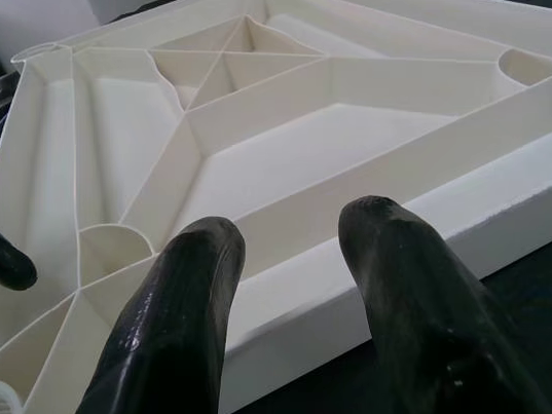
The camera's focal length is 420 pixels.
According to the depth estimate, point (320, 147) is 199 mm from the camera.
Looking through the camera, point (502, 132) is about 152 mm away.
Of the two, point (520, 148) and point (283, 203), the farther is point (520, 148).
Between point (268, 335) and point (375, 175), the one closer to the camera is point (268, 335).
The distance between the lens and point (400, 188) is 150 mm.
